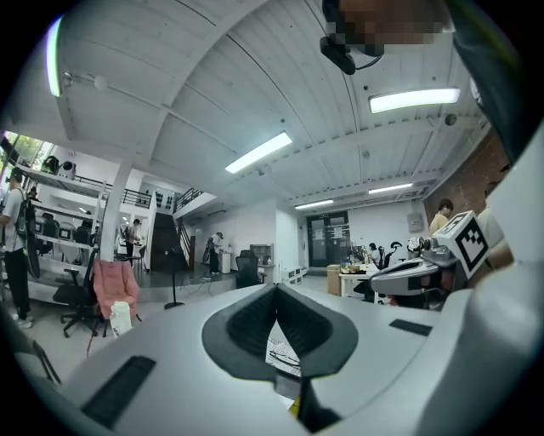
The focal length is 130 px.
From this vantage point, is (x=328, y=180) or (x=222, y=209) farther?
(x=222, y=209)

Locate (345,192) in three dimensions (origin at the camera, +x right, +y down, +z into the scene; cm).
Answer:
(207.8, -77.2, 344.1)

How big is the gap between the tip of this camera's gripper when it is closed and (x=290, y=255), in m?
4.254

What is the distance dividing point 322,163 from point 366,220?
3.438 m

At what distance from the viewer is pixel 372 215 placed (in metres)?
4.280

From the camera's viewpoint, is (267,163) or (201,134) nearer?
(201,134)

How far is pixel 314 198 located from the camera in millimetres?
3955

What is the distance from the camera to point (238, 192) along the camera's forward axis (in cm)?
369.4

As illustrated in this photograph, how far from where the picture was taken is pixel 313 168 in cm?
266.0

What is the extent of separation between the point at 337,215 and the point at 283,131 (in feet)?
14.808

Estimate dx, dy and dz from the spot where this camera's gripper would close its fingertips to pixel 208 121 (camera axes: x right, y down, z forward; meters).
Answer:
(-0.936, -1.442, 1.338)

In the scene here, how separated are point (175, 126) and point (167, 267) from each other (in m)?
4.055

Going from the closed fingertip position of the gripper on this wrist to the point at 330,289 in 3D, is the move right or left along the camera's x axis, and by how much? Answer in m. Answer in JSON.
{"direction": "right", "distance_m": 0.874}

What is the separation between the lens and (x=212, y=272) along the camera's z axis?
3.884 meters

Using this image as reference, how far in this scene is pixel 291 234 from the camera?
14.404 feet

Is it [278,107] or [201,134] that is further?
[201,134]

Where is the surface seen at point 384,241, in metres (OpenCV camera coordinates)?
(4.116, 0.824, 3.911)

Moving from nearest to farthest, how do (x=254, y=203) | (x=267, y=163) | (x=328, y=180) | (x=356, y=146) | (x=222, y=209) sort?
(x=356, y=146), (x=267, y=163), (x=328, y=180), (x=254, y=203), (x=222, y=209)

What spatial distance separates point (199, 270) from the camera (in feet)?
13.244

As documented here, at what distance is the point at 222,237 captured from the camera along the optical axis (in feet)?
14.709

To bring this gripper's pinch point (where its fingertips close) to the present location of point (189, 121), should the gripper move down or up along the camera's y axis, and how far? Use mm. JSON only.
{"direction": "up", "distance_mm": 1348}

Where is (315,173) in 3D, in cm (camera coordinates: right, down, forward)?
(97.3, -108.0, 284.6)

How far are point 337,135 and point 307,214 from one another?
385.8 centimetres

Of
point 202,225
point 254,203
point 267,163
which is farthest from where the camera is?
point 202,225

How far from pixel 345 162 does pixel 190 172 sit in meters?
3.481

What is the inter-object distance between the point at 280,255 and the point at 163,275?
11.257ft

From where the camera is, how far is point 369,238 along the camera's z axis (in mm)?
4247
